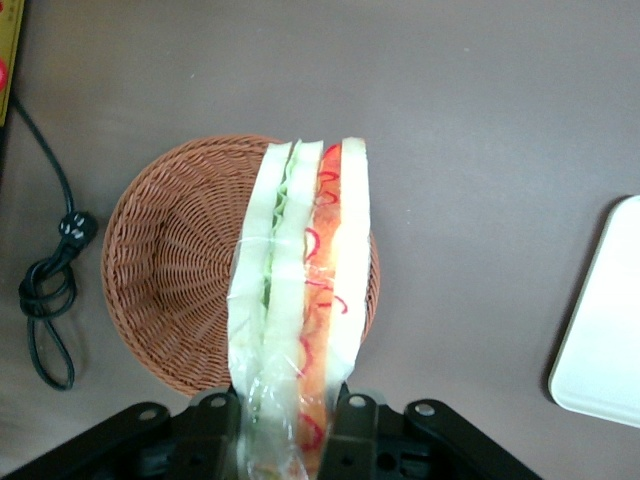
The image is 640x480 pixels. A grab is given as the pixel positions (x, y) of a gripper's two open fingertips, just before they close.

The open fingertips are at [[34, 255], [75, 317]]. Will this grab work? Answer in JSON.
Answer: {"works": true}

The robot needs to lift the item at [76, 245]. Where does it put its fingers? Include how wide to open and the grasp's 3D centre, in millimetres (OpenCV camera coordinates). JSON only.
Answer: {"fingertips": [[34, 254], [81, 314]], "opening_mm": 89, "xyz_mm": [-317, 47, 461]}

